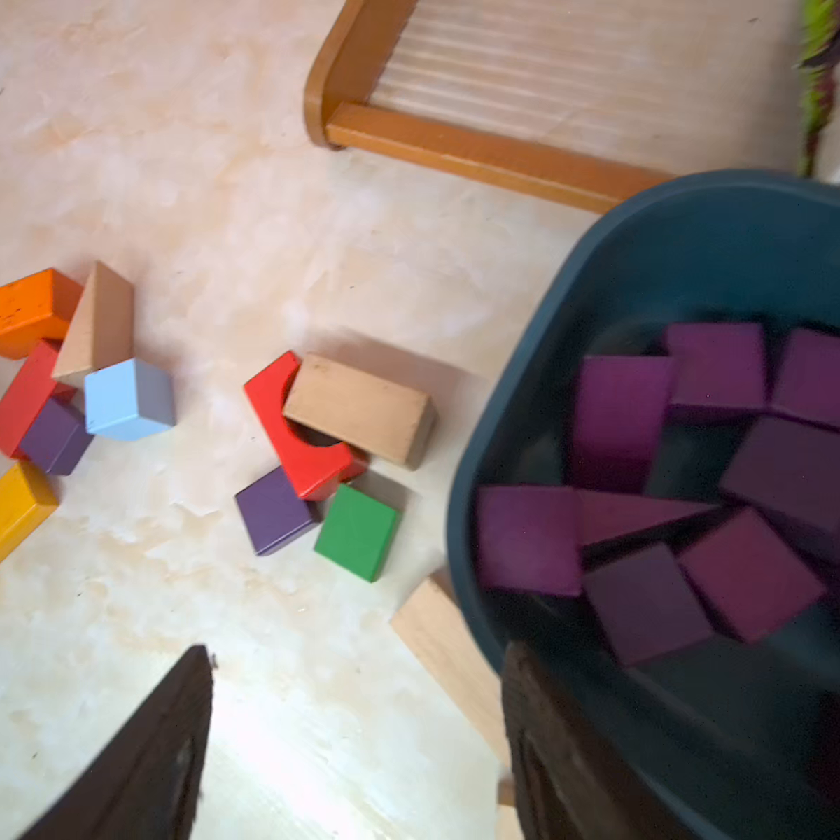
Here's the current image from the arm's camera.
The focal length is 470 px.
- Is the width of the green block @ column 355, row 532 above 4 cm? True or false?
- False.
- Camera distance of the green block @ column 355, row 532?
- 20.3 cm or so.
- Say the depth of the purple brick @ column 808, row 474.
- Estimated at 15.0 cm.
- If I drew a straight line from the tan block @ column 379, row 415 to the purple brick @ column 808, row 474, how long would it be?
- Roughly 14.3 cm.
